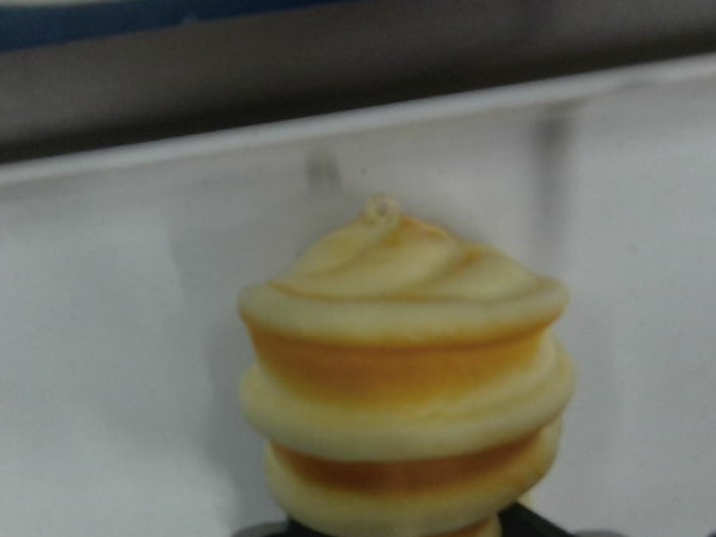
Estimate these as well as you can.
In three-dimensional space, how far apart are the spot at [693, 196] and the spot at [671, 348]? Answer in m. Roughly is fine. approximately 0.04 metres
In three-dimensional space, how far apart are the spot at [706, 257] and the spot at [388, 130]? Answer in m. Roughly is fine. approximately 0.07 metres
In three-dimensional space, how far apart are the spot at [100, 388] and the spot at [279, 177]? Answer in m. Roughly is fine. approximately 0.07 metres
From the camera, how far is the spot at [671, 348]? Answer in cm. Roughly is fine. approximately 14 centimetres
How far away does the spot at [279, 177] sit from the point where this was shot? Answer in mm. approximately 121 millimetres
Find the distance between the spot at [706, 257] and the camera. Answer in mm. approximately 131 millimetres
